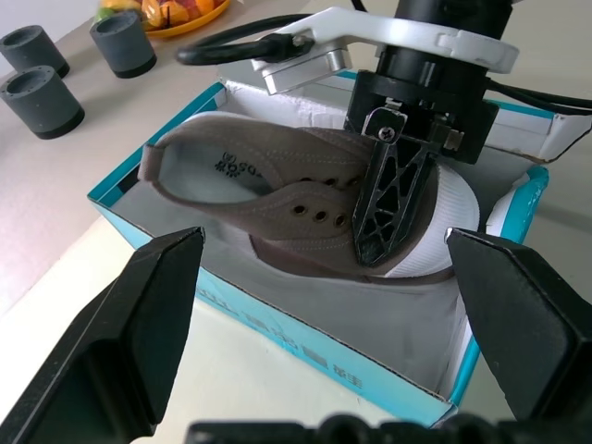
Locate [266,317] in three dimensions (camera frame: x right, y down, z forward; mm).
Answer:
(-14, 44, 173)

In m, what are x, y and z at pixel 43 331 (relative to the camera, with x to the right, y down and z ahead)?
(-0.176, 0.075, 0.253)

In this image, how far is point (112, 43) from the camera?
43.0 centimetres

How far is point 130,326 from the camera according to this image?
0.06 metres

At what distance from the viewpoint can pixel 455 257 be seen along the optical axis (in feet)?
0.33

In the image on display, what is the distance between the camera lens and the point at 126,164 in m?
0.23

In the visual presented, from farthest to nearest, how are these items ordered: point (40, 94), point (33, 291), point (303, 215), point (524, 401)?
point (40, 94) → point (33, 291) → point (303, 215) → point (524, 401)

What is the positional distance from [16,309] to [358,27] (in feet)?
0.99

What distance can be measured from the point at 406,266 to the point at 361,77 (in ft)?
0.31

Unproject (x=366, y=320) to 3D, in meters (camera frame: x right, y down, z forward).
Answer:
(0.038, 0.052, 0.195)

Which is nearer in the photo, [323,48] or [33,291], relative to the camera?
[323,48]

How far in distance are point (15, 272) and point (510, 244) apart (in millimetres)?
351

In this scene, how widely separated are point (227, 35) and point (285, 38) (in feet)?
0.08

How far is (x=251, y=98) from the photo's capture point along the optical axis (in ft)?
0.87

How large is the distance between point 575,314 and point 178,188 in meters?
0.15

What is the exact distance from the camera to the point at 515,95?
171 mm

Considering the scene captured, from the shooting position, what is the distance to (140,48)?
448mm

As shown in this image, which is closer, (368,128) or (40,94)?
(368,128)

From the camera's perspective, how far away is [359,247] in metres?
0.18

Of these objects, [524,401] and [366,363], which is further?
[366,363]

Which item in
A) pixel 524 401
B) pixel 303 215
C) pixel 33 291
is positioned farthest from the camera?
pixel 33 291

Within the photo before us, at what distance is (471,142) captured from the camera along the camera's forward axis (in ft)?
0.50

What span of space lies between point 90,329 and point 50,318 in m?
0.25
